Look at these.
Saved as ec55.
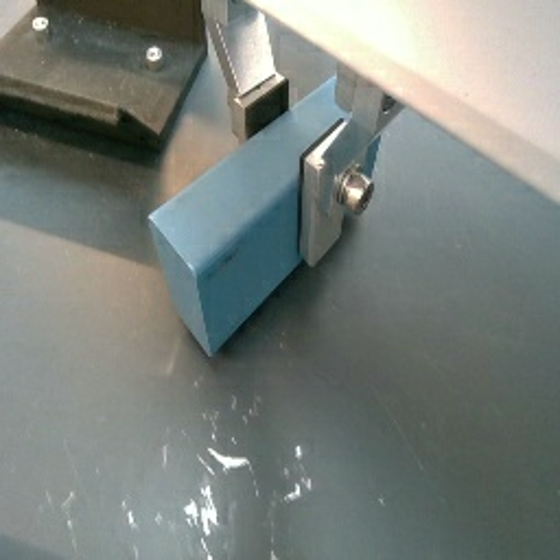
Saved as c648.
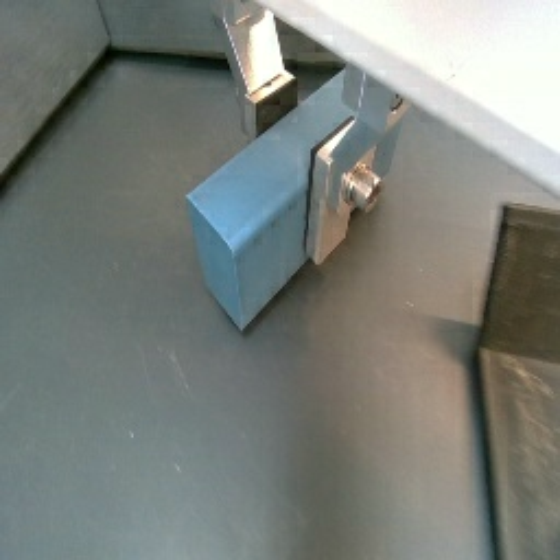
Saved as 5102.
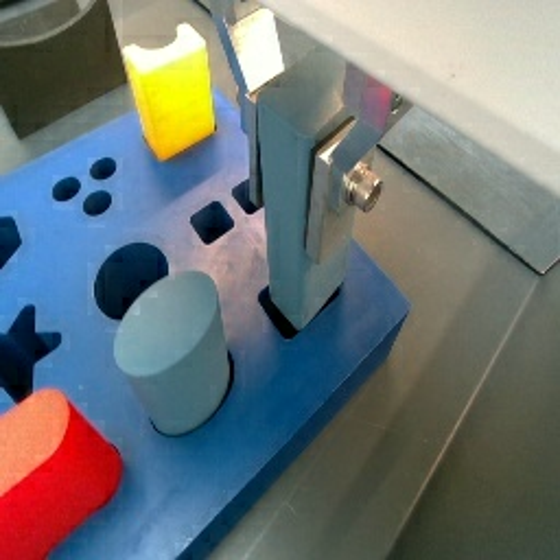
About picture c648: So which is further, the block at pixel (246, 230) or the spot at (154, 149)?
The spot at (154, 149) is farther.
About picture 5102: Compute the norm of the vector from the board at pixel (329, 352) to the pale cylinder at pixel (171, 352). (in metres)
Just about 0.089 m.
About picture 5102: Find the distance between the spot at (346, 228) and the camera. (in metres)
It's about 0.161 m away.
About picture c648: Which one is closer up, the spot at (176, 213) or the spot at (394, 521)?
The spot at (394, 521), I think.
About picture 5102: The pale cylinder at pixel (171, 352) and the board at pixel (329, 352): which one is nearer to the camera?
The pale cylinder is nearer.
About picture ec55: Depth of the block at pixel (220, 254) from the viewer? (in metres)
Its depth is about 0.113 m.
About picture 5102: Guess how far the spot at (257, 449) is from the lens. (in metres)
It's 0.160 m away.
